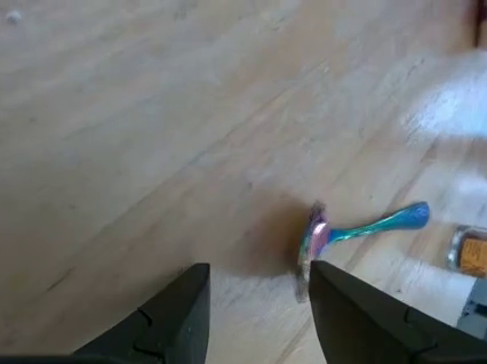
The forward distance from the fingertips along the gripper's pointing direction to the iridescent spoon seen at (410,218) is 10 centimetres.
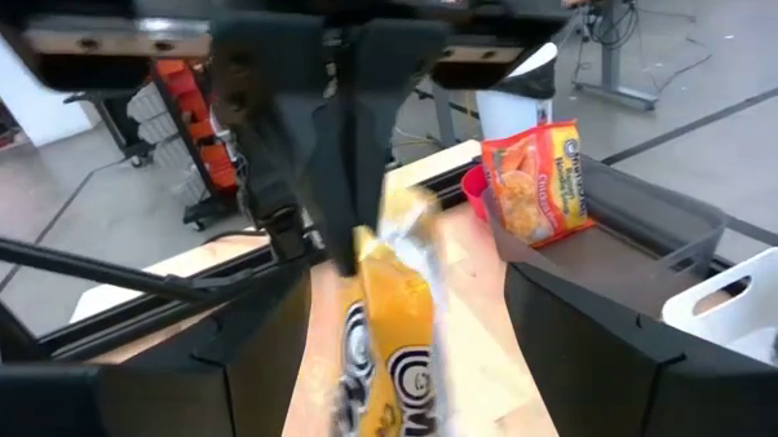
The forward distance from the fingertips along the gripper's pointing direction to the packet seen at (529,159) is 35 centimetres.
